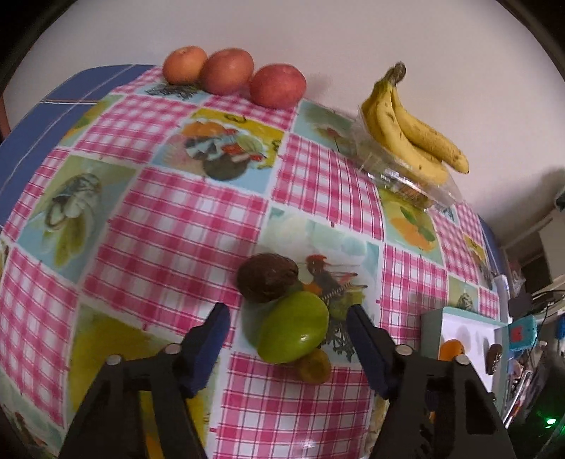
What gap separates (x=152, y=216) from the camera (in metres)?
0.150

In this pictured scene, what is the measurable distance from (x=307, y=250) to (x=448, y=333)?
0.215 m

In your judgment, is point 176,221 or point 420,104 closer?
point 176,221

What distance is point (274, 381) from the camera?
13.3 cm

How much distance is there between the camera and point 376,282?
19.5cm

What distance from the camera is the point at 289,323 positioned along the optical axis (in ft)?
0.400

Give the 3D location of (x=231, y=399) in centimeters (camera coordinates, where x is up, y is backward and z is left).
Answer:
(-10.3, -11.8, 3.7)

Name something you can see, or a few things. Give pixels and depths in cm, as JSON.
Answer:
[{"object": "green mango", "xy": [292, 326], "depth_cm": 12.1}, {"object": "dark avocado", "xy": [267, 277], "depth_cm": 13.3}]

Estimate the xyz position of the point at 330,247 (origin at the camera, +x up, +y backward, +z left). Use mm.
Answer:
(0, -191, -40)

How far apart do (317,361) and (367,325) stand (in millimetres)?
54

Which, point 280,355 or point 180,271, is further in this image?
point 180,271

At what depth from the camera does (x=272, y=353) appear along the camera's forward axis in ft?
0.397

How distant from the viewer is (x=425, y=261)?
8.95 inches

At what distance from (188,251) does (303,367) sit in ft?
0.380

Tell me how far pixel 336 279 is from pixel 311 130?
211mm

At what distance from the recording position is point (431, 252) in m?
0.240

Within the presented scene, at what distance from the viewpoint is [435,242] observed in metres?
0.256

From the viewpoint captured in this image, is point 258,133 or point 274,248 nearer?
point 274,248
